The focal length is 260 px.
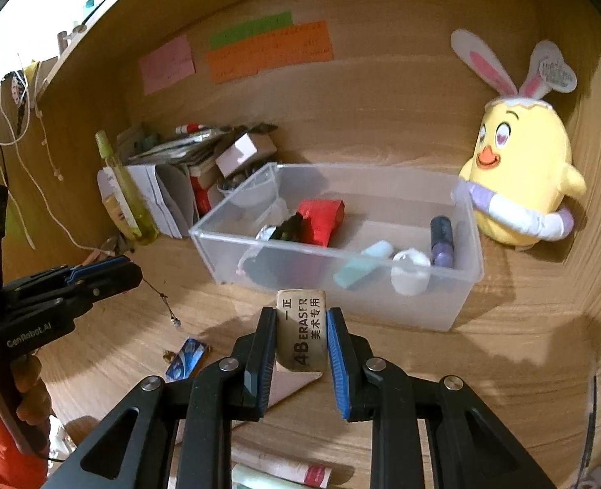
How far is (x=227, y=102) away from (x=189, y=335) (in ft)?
1.212

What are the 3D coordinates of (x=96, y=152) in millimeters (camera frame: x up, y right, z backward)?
(199, -428, -388)

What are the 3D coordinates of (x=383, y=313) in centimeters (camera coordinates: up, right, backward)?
(-5.8, 7.2, -20.6)

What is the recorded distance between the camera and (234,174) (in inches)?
15.05

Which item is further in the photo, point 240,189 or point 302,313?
point 240,189

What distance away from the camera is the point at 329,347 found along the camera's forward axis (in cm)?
10.3

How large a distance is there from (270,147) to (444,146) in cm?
27.3

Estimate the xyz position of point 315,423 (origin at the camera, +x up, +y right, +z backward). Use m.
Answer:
(-0.129, 0.011, -0.153)

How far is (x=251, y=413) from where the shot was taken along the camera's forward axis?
63 mm

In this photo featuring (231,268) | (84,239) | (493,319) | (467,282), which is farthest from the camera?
(84,239)

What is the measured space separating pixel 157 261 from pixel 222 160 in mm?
186

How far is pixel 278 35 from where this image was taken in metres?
0.286

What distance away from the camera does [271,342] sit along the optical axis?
0.094m

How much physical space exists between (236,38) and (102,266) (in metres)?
0.379

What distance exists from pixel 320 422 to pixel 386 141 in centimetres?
36.4

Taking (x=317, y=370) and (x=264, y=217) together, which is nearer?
(x=317, y=370)

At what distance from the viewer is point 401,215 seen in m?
0.311

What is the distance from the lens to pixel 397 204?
0.303 metres

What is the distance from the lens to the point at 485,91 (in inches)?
9.37

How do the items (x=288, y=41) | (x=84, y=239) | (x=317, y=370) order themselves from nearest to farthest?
(x=317, y=370) < (x=288, y=41) < (x=84, y=239)

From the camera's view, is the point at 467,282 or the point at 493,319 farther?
the point at 493,319

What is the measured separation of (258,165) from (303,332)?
332 mm

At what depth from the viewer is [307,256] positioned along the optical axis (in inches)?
7.70
